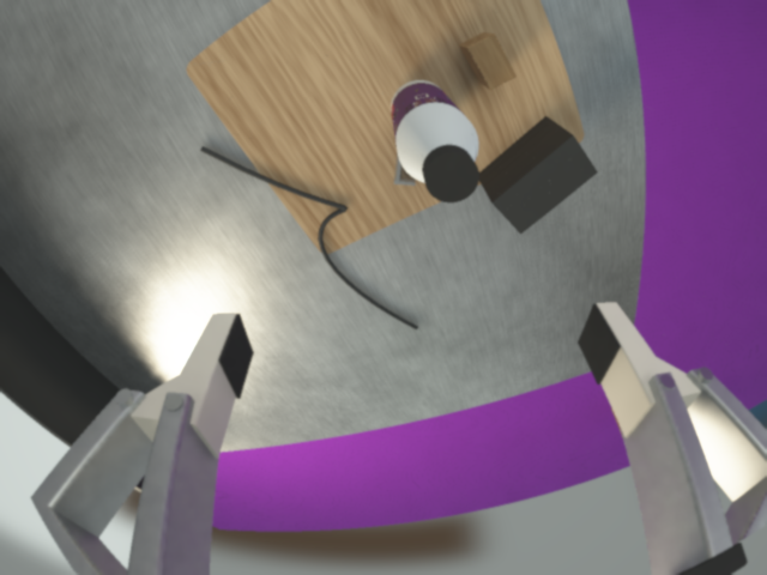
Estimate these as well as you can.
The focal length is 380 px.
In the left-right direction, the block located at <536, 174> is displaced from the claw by 0.123 m to the right.
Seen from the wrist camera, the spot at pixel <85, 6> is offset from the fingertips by 0.306 m to the left.
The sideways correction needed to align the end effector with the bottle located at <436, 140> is 0.021 m to the right.
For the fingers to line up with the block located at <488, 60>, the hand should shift 0.076 m to the right.
